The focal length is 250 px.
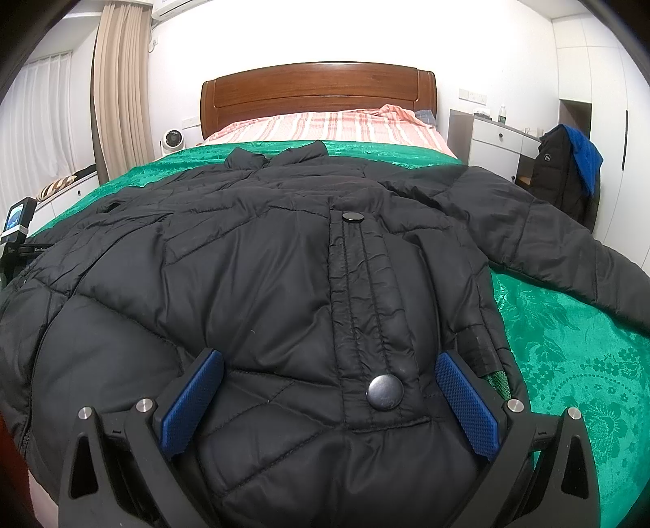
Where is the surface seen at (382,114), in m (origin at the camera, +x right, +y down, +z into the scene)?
(0.379, -1.119, 1.447)

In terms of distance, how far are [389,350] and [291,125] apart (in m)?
1.643

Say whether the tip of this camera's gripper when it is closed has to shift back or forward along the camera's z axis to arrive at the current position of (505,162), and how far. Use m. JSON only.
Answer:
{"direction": "forward", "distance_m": 1.154}

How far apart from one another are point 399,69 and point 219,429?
83.79 inches

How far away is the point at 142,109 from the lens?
1.612m

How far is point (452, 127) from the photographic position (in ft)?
5.041

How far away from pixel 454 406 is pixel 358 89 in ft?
6.543

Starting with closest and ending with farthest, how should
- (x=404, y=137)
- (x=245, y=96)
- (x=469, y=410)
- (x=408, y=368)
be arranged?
(x=469, y=410) < (x=408, y=368) < (x=404, y=137) < (x=245, y=96)

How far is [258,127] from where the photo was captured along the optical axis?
55.07 inches

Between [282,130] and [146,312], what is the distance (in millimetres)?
1551

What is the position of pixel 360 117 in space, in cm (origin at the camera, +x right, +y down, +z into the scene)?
(22.1, -106.2, 143.3)

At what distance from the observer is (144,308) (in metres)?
0.103

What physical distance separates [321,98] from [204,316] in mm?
1949

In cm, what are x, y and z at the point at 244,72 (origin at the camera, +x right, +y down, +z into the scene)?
(-69.1, -169.5, 148.4)

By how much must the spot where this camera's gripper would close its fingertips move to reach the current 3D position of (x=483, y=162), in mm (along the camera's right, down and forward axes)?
(1039, -801, 1198)

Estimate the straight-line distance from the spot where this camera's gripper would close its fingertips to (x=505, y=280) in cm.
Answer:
14.2

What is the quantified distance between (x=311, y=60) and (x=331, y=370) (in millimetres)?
2192

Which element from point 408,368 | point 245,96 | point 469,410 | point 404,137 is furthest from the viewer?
point 245,96

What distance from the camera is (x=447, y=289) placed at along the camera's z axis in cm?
11.1

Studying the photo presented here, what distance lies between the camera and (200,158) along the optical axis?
70.8cm

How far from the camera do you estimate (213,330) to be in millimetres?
102

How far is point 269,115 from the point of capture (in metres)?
1.631

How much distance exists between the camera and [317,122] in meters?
1.393

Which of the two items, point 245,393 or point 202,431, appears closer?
point 202,431

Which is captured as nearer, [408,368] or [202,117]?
[408,368]

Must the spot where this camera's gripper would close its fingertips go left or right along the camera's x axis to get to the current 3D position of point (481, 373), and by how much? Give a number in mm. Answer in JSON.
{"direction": "right", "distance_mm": 60}

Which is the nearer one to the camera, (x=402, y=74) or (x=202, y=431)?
(x=202, y=431)
